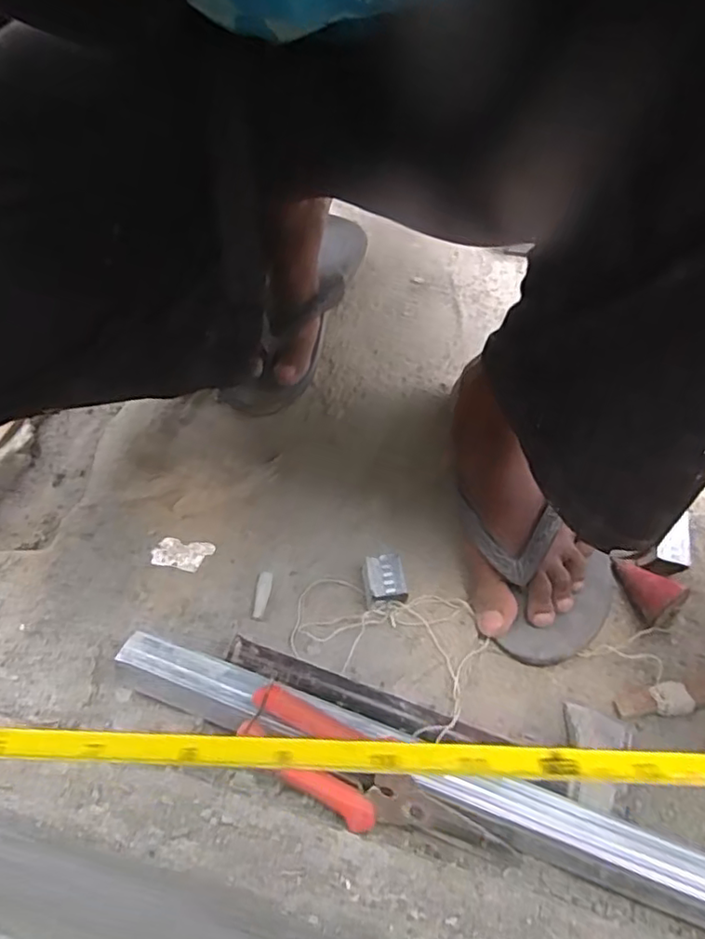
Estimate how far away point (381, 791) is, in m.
0.356
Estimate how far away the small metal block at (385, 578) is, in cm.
47.1
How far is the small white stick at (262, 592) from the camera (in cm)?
46.9
